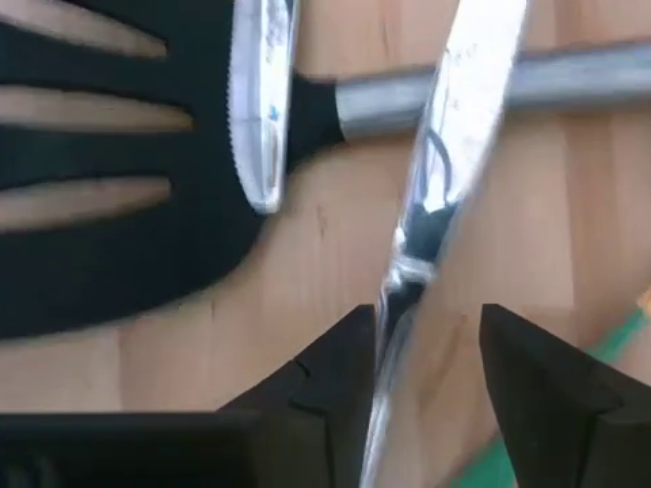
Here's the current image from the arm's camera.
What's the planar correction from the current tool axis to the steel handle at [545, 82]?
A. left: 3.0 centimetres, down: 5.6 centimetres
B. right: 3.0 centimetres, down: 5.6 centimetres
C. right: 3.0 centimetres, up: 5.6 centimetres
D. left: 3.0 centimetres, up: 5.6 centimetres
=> C.
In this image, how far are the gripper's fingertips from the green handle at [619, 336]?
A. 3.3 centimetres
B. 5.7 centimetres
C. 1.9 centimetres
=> B.
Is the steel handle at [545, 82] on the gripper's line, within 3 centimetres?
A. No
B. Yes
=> A.
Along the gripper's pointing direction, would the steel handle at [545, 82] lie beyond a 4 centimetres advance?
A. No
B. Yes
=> A.
